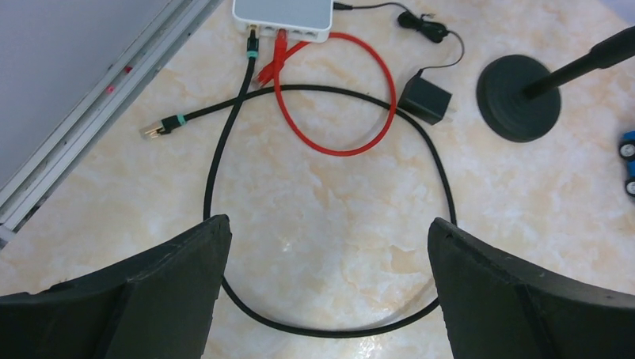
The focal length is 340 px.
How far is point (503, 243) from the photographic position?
1.281 feet

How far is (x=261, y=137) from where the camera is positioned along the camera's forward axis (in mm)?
363

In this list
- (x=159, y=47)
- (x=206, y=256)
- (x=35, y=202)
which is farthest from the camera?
(x=159, y=47)

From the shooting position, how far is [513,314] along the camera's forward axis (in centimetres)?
7.9

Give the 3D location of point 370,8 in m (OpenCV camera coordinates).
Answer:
(0.063, -0.204, 0.405)

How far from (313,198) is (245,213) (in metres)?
0.072

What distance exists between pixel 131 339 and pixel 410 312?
1.102 feet

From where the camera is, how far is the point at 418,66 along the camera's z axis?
1.327ft

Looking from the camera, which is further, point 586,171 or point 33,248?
point 586,171

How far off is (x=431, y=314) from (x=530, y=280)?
1.046ft

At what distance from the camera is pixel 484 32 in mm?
426

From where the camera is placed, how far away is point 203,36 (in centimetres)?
36.8

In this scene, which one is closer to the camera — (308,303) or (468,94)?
(308,303)

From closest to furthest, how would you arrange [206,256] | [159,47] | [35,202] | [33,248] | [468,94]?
[206,256] < [33,248] < [35,202] < [159,47] < [468,94]

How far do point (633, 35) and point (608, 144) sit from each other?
8.27 inches

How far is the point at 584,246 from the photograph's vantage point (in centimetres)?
40.7

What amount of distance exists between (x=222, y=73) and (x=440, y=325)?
0.359 meters

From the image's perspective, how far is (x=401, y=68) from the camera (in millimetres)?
401

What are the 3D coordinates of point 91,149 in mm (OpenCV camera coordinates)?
(-220, -29, 336)

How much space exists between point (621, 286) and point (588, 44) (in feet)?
1.044

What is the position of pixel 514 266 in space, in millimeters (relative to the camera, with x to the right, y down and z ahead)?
(53, 23, 90)

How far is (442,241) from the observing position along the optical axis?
130 mm

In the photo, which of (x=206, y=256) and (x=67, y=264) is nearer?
(x=206, y=256)
